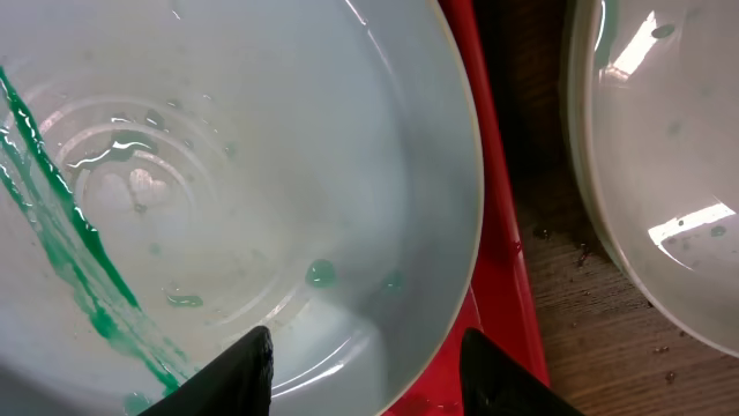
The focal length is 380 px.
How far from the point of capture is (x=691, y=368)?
0.478 ft

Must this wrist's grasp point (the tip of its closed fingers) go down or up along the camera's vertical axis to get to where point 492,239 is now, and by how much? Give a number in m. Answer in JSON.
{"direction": "up", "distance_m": 0.025}

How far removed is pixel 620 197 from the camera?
0.113 meters

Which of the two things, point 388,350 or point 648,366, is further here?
point 648,366

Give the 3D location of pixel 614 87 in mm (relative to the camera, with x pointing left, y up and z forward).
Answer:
(-67, 32, 100)

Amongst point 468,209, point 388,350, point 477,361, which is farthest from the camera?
point 388,350

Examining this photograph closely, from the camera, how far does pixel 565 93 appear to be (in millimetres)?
105

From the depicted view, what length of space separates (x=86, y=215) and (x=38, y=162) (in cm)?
1.8

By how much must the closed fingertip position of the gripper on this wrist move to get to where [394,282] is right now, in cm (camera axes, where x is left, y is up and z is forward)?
(-0.9, 1.1, 2.2)

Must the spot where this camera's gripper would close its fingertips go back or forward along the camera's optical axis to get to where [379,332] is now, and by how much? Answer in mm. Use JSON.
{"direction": "forward", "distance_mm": 27}

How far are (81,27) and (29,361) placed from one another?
11.3 cm

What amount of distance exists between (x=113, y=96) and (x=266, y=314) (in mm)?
77

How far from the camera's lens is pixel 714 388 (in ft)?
0.491

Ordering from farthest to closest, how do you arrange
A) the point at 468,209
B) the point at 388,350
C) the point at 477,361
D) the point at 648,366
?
the point at 648,366
the point at 388,350
the point at 468,209
the point at 477,361

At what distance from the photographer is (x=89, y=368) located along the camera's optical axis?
0.130 metres

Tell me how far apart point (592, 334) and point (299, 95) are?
13.3 centimetres

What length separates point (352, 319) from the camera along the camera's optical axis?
0.400 feet

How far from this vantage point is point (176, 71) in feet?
0.319

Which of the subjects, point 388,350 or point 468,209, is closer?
point 468,209

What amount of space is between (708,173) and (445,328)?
0.303ft

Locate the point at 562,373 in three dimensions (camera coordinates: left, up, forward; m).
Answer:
(-0.076, -0.065, 0.143)

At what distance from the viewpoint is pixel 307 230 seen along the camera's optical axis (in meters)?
0.113

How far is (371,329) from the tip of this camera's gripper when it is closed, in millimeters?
28

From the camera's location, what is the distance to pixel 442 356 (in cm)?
13.5

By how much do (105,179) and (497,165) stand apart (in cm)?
11.1

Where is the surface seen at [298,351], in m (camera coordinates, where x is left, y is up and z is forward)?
(0.023, -0.049, 0.126)

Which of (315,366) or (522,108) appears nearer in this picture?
(522,108)
